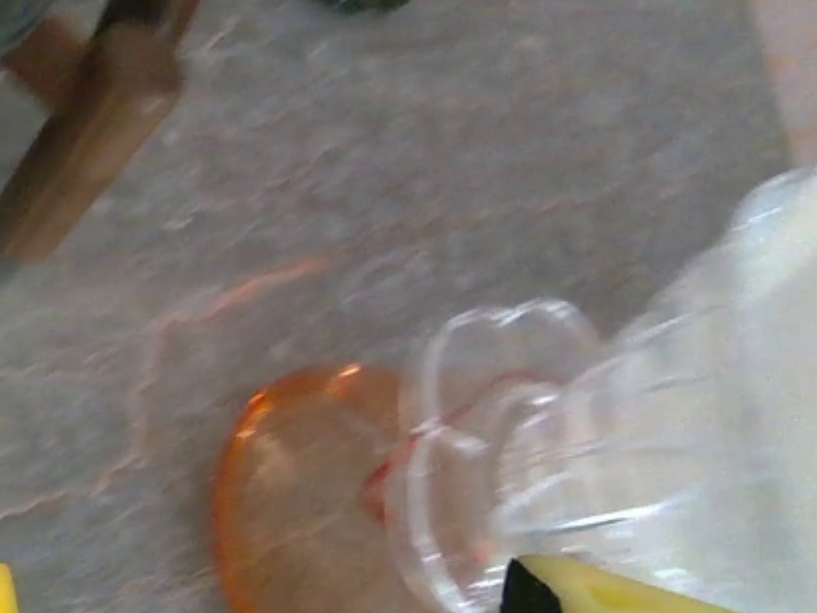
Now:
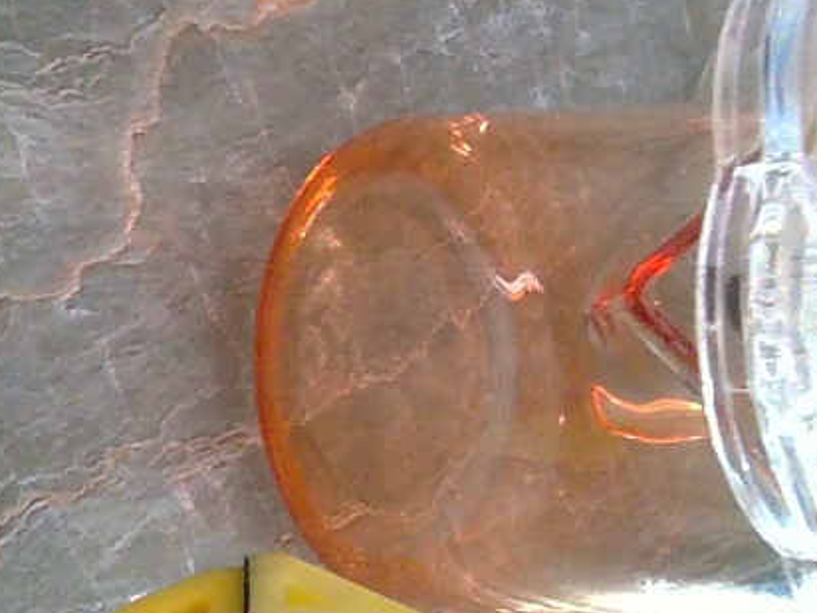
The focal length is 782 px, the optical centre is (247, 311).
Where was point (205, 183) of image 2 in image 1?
[184, 415]
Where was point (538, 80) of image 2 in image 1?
[425, 315]
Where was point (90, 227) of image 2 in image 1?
[114, 448]
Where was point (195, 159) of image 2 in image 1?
[177, 401]
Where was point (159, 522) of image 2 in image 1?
out of view
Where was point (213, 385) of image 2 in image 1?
[190, 541]
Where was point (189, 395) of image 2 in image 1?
[175, 548]
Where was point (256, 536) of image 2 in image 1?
out of view
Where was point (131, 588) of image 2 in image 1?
out of view
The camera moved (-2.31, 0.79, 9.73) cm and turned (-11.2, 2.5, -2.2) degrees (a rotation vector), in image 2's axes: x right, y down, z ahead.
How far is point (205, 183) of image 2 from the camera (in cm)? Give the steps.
In image 1: (184, 415)
Lens distortion: small
Without the rotation = (184, 415) rotated by (11.2, -2.5, 2.2) degrees = (149, 258)
Disparity in y = 258 − 183 = 75 px
Pixels from centre = 258 − 311 = -53 px
Depth = (focal length × move down − pixels from centre × move ahead) / disparity = (782 × 0.79 − (-53) × 9.73) / 75 = (617.78 − (-515.69)) / 75 = 1133.47 / 75 = 15.1 cm
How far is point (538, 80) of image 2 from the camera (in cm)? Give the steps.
In image 1: (425, 315)
Lens distortion: small
Without the rotation = (425, 315) rotated by (11.2, -2.5, 2.2) degrees = (395, 167)
Disparity in x = 395 − 538 = -143 px
Pixels from centre = 395 − 247 = 148 px
Depth = (focal length × move right − pixels from centre × move ahead) / disparity = (782 × (-2.31) − 148 × 9.73) / (-143) = (-1806.42 − 1440.04) / (-143) = -3246.46 / (-143) = 22.7 cm
